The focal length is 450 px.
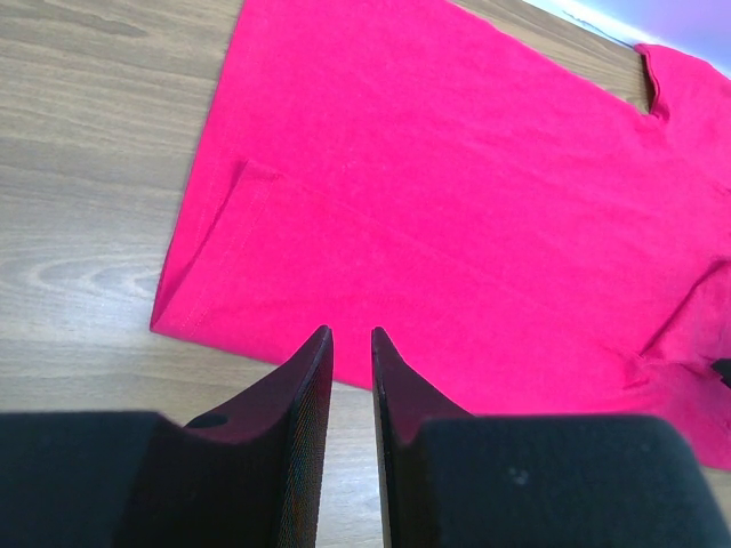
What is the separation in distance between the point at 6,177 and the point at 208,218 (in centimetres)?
11.2

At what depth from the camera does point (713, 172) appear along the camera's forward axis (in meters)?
0.521

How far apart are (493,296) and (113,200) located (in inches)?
11.38

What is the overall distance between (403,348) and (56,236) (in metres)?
0.237

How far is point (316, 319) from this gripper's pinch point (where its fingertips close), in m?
0.168

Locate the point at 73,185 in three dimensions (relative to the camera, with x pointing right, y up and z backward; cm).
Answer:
(-17.8, 5.7, -26.7)

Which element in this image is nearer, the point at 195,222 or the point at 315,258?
the point at 195,222

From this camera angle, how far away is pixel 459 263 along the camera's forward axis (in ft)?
1.200

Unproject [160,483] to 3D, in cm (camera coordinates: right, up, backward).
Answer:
(-1.7, -1.7, -3.6)

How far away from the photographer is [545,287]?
0.402 m

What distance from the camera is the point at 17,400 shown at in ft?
0.804

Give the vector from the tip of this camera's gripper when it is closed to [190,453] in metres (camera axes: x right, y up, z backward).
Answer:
(-0.010, 0.002, 0.108)

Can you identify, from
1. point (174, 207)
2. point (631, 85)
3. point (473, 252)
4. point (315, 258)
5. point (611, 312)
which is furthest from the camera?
point (631, 85)

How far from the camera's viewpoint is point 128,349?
269 mm

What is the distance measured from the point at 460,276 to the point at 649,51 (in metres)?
0.371

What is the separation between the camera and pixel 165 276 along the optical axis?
0.911 feet

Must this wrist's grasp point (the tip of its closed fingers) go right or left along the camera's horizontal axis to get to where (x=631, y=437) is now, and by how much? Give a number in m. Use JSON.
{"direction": "right", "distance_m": 0.025}

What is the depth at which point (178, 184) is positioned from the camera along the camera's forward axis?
29.1cm

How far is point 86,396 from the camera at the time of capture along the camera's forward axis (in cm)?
25.8

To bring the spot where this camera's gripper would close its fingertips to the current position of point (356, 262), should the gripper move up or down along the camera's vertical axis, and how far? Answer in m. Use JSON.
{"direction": "up", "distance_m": 0.032}

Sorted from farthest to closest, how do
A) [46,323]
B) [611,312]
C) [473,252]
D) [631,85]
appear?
[631,85] > [611,312] > [473,252] > [46,323]

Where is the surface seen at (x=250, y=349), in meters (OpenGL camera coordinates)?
(-0.078, -0.046, -0.294)

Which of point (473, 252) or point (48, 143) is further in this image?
point (473, 252)

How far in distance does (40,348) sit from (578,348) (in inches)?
16.17

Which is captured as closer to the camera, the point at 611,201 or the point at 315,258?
the point at 315,258

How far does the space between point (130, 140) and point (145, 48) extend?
65 mm

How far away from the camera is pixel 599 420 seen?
0.033 metres
